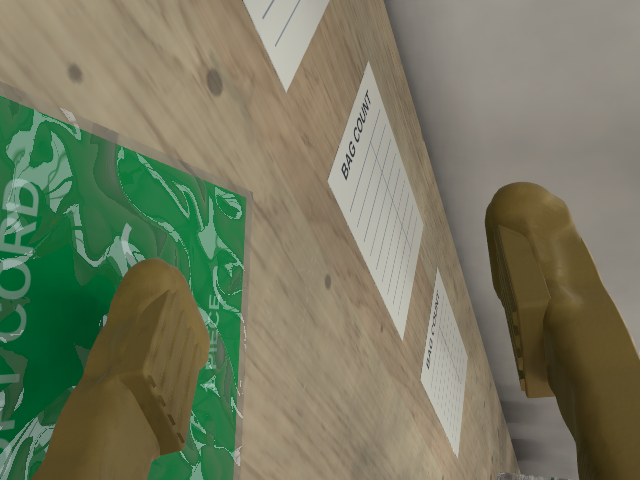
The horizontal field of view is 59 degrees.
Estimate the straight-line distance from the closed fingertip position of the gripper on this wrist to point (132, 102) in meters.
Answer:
0.078

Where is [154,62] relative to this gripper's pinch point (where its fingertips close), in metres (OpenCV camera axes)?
(-0.053, -0.062, 0.033)

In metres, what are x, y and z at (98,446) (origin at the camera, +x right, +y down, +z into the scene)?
(-0.036, 0.034, 0.093)

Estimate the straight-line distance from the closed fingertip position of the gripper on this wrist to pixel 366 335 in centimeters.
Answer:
18.9

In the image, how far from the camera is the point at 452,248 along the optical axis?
1.757 ft

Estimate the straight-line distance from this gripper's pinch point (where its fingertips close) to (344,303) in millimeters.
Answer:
158

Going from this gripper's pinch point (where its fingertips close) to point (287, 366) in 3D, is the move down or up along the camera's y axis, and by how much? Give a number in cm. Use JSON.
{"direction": "down", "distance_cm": 4.3}

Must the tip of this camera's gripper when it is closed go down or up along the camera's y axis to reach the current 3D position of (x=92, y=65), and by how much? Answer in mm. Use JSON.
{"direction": "up", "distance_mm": 54}

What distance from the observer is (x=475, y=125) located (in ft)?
1.445

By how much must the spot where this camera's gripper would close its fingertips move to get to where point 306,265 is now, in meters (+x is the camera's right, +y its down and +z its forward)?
(-0.010, 0.002, 0.118)

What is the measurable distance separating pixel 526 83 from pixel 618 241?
0.186 metres

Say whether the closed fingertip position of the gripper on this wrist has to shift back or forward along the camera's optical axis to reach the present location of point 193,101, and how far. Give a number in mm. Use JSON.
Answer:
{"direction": "forward", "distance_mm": 49}

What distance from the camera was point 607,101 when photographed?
1.304ft

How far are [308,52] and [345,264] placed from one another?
10.6cm

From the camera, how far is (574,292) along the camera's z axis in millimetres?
95

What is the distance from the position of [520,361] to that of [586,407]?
0.081 feet

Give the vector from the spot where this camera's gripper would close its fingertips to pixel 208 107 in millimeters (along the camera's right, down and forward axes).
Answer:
(-42, -54, 57)

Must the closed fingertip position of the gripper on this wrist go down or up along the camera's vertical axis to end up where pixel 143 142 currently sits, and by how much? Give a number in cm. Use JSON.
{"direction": "up", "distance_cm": 3.7}

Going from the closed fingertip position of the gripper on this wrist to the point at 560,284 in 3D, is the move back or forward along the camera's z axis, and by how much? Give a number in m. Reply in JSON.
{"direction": "back", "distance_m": 0.039}

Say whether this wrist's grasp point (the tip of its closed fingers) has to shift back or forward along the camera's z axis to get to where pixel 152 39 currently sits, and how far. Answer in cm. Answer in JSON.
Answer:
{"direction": "forward", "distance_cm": 3.3}
